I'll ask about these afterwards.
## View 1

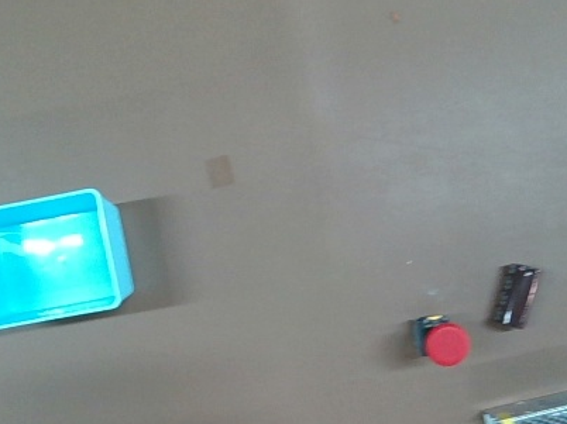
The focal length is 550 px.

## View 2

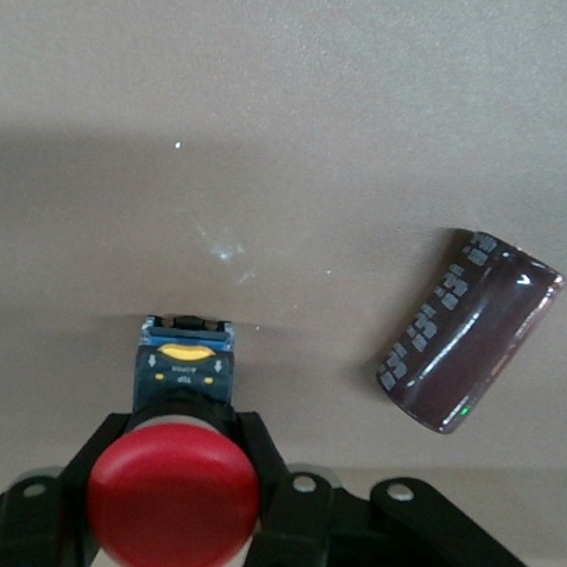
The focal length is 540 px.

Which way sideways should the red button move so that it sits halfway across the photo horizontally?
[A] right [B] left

A

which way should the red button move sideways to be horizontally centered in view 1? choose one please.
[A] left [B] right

A

